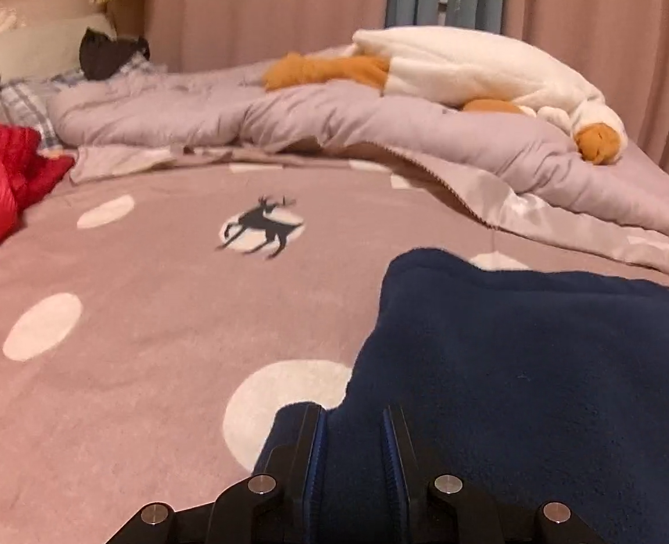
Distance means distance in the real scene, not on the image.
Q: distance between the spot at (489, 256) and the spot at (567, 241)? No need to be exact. 0.11 metres
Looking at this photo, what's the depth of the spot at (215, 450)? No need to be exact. 0.13 metres
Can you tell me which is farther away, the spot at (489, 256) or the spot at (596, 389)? the spot at (489, 256)
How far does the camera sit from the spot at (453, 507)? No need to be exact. 0.06 metres
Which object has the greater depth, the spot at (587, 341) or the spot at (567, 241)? the spot at (567, 241)
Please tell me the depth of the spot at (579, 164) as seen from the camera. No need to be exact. 0.38 metres
